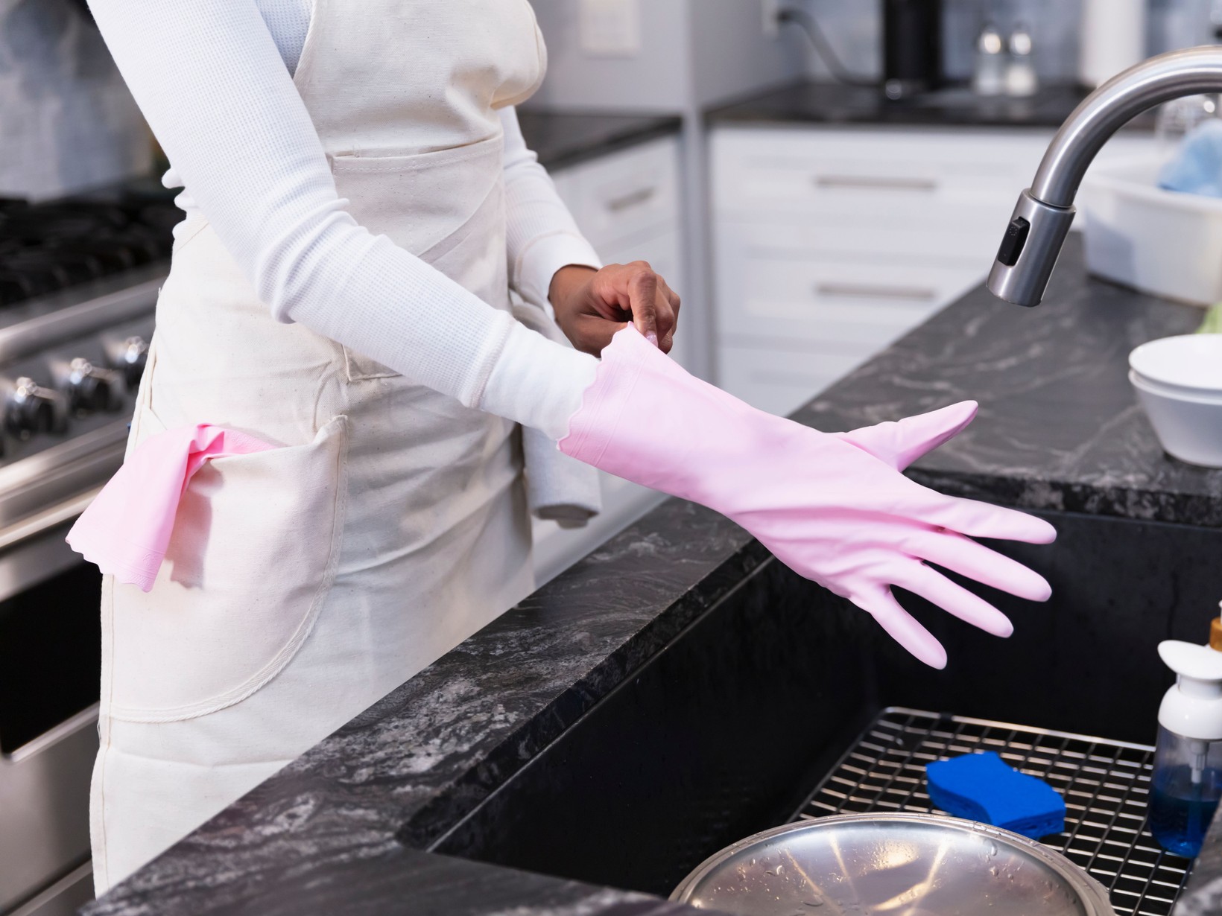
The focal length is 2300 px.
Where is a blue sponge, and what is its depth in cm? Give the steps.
Position in the image: (995, 794)
Opposite edges: (925, 771), (1062, 818)
Apparent size = sqrt((1062 - 925)^2 + (818 - 771)^2) = 145 px
Real size ≈ 9.9 cm
Depth = focal length * real size / apparent size = 2300 * 9.9 / 145 = 157.0 cm
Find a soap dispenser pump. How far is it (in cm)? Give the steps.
Position in the image: (1194, 746)
Opposite edges: (1179, 855), (1205, 646)
Apparent size = sqrt((1205 - 1179)^2 + (855 - 646)^2) = 211 px
Real size ≈ 14.0 cm
Depth = focal length * real size / apparent size = 2300 * 14.0 / 211 = 152.6 cm
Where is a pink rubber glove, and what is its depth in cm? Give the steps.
Position in the image: (807, 489)
Opposite edges: (589, 390), (1048, 596)
Apparent size = sqrt((1048 - 589)^2 + (596 - 390)^2) = 503 px
Real size ≈ 31.1 cm
Depth = focal length * real size / apparent size = 2300 * 31.1 / 503 = 142.2 cm
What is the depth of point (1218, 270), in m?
2.327
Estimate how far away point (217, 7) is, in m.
1.409
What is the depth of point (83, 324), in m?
2.309
